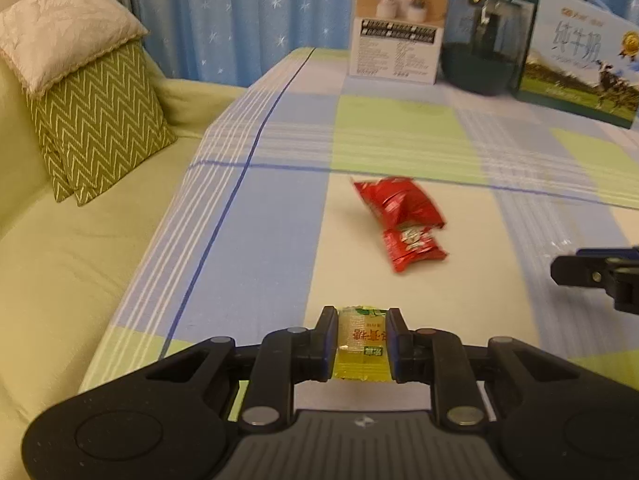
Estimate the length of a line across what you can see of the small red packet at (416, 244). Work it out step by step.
Real size: about 3.3 cm
Endpoints: (388, 253), (435, 239)
Size in pixels = sqrt((435 - 388)^2 + (253 - 239)^2) = 49 px
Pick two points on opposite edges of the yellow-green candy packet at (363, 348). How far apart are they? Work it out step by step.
Real size: about 3.2 cm
Endpoints: (362, 381), (365, 306)
Size in pixels = sqrt((365 - 362)^2 + (381 - 306)^2) = 75 px
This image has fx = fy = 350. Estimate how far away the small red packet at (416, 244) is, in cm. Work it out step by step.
Depth = focal length * real size / size in pixels = 350 * 3.3 / 49 = 23.6 cm
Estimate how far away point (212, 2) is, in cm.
83.4
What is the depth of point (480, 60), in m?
0.46
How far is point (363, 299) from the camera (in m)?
0.21
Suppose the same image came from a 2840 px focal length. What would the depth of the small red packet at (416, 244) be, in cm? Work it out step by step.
Depth = focal length * real size / size in pixels = 2840 * 3.3 / 49 = 191.3 cm
